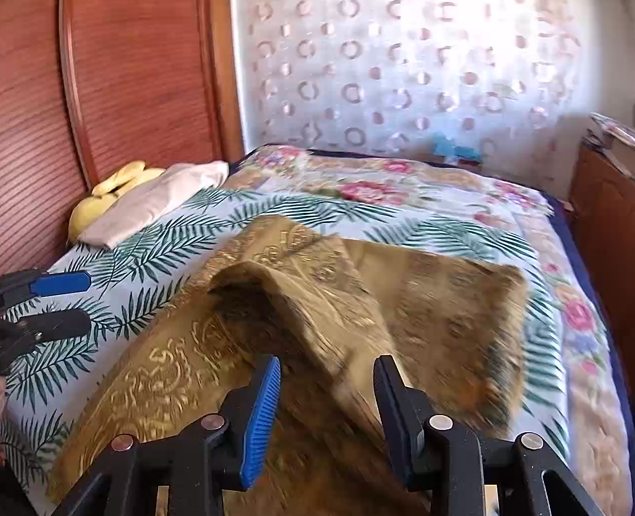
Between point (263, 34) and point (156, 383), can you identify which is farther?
point (263, 34)

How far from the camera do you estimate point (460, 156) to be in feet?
5.48

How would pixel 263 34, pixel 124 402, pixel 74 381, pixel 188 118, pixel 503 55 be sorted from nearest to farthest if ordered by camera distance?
pixel 124 402
pixel 74 381
pixel 188 118
pixel 503 55
pixel 263 34

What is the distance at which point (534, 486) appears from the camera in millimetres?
42

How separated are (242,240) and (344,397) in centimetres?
20.2

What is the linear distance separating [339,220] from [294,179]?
0.91 metres

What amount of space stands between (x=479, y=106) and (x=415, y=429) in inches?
81.18

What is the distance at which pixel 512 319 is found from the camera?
19.5 cm

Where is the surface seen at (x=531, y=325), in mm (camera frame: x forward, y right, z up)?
(221, 189, -56)

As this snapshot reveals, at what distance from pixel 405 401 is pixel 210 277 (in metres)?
0.21

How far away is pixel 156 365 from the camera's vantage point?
0.18 m

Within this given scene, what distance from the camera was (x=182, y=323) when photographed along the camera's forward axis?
0.21 meters

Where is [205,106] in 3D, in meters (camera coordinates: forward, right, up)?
(1.215, -0.504, 0.688)

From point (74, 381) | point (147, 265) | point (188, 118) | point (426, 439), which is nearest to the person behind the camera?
point (426, 439)

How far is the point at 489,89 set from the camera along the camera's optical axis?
4.883ft

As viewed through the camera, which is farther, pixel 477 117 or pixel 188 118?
pixel 477 117

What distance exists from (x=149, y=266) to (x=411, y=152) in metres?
1.93

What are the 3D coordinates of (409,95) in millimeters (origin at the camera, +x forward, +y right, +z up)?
(1725, 574, 1047)

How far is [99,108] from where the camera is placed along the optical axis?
28.85 inches

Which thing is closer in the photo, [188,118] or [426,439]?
[426,439]

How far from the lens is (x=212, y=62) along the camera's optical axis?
1.14m

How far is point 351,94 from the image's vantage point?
6.079 feet

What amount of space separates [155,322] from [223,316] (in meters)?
0.05
